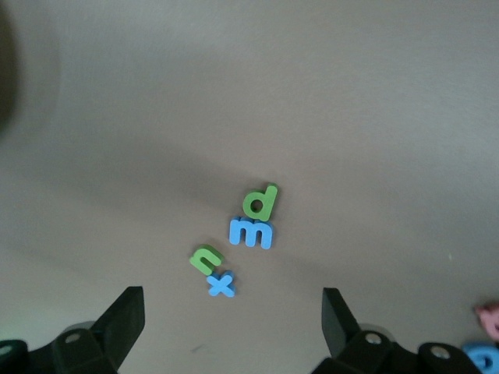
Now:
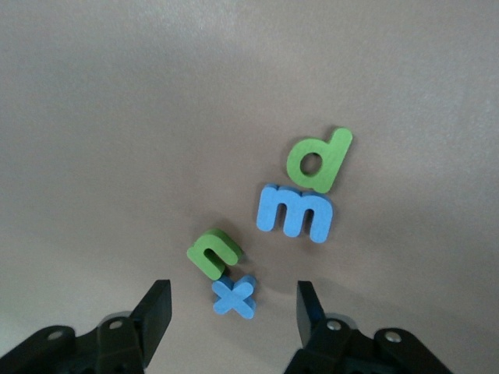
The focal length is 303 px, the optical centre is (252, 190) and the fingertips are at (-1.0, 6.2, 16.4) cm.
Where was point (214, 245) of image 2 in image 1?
[206, 254]
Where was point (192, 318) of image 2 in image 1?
[196, 300]
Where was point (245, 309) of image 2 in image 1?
[229, 291]
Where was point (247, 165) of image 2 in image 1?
[220, 207]
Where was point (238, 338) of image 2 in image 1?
[227, 310]
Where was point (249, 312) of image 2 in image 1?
[231, 293]
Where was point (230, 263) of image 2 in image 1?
[216, 264]
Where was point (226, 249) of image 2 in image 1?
[213, 257]
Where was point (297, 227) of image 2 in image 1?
[253, 241]
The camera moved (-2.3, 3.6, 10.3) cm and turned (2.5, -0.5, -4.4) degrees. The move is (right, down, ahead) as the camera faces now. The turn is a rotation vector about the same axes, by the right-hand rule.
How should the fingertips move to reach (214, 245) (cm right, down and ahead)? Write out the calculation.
Match in image 1: (206, 254)
Lens distortion: small
With the camera's turn undone = (206, 254) rotated by (-2.5, 0.5, 4.4) degrees = (203, 264)
Disparity in y = 264 - 245 = 19 px
Pixels from centre = 264 - 190 = 74 px
Depth = (focal length * move down - pixels from centre * move ahead) / disparity = (303 * 3.6 - 74 * 10.3) / 19 = (1090.8 - 762.2) / 19 = 328.6 / 19 = 17.3 cm
Right of the camera = (x - centre x) * depth / focal length = (214 - 252) * 17.3 / 303 = -2.2 cm
Down from the camera = (y - centre y) * depth / focal length = (245 - 190) * 17.3 / 303 = 3.1 cm
From the fingertips = (right, down, depth) - fingertips = (-2.2, 3.1, 17.3) - (-1.0, 6.2, 16.4) = (-1.2, -3.1, 0.9) cm
Between the fingers? no
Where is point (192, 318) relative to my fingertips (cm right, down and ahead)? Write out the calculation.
Match in image 1: (196, 300)
Lens distortion: small
With the camera's turn undone = (196, 300) rotated by (-2.5, 0.5, 4.4) degrees = (189, 310)
Disparity in y = 310 - 318 = -8 px, too small to triangulate
Depth by eye ≈ 18.8 cm
Right of the camera = (x - centre x) * depth / focal length = (192 - 252) * 18.8 / 303 = -3.7 cm
Down from the camera = (y - centre y) * depth / focal length = (318 - 190) * 18.8 / 303 = 7.9 cm
From the fingertips = (right, down, depth) - fingertips = (-3.7, 7.9, 18.8) - (-1.0, 6.2, 16.4) = (-2.7, 1.7, 2.4) cm
Between the fingers? no
